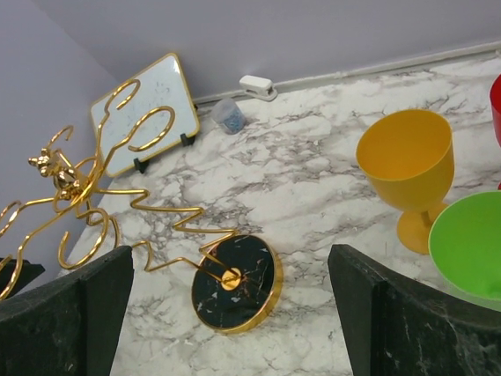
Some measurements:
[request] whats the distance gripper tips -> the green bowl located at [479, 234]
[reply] 23.6 cm.
